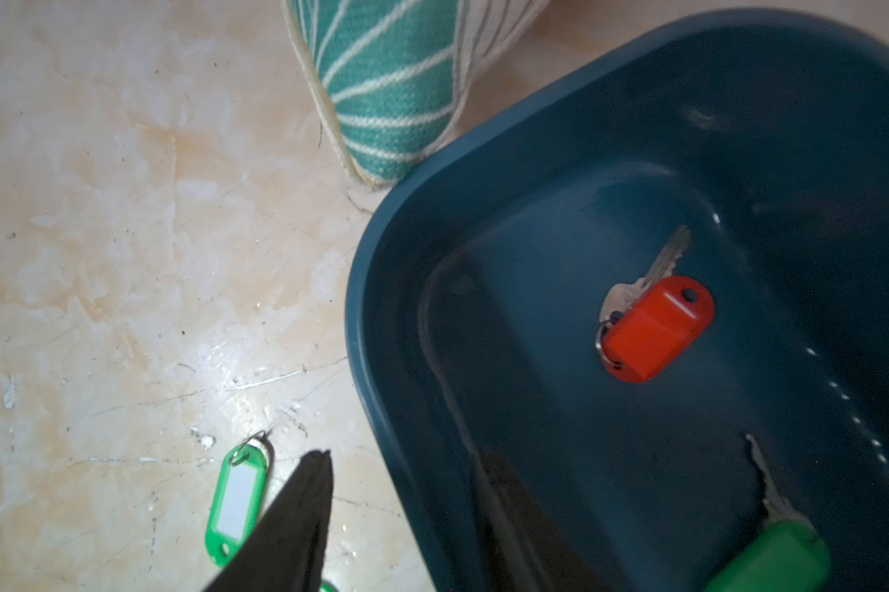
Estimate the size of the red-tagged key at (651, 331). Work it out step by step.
Physical size ~ 5.0 cm
Opposite edges: (606, 368), (705, 288)
Size in pixels = sqrt((705 - 606)**2 + (368 - 288)**2) = 127 px
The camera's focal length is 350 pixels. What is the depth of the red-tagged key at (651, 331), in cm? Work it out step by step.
Depth = focal length * physical size / size in pixels = 350 * 5.0 / 127 = 13.8 cm
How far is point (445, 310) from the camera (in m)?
0.160
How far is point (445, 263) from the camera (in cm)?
16.1
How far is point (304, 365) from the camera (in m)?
0.168
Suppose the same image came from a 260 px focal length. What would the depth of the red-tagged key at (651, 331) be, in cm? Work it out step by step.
Depth = focal length * physical size / size in pixels = 260 * 5.0 / 127 = 10.2 cm
